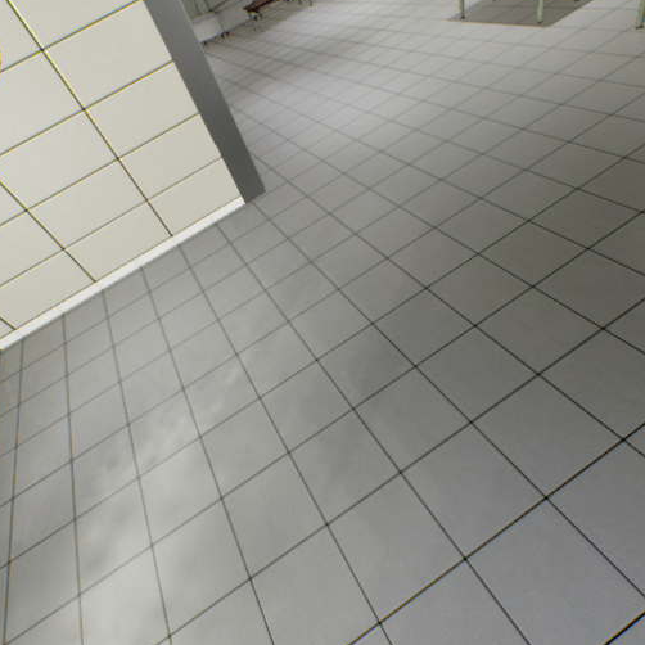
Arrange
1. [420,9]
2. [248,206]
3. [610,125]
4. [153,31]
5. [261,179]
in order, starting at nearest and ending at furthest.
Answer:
[153,31] → [610,125] → [248,206] → [261,179] → [420,9]

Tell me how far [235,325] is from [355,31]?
717 centimetres

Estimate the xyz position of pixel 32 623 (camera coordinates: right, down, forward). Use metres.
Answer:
(-1.74, 1.80, 2.41)

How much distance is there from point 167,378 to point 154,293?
1.23m

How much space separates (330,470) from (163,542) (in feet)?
3.67

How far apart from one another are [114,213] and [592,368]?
171 inches

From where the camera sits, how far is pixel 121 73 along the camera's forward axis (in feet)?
11.6

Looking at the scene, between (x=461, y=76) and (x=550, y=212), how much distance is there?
297 cm

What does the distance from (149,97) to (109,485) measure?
135 inches

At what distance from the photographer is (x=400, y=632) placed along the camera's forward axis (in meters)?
1.95

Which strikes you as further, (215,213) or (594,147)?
(215,213)

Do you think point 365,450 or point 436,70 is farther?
point 436,70

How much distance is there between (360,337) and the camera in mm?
3078

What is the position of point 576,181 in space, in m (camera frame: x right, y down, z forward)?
(2.05, -1.15, 3.46)

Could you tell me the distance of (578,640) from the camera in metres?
1.78

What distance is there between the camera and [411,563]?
6.90 ft

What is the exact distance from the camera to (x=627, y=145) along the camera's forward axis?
356 cm

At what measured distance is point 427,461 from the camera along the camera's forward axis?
239cm

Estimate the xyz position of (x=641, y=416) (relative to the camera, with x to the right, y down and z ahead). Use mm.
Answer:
(1628, 480, 2240)

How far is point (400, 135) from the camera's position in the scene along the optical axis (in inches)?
188

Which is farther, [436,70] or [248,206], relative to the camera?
[436,70]

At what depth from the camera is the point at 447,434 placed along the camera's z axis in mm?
2450

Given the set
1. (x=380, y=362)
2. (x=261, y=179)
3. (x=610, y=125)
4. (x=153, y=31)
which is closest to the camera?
(x=380, y=362)
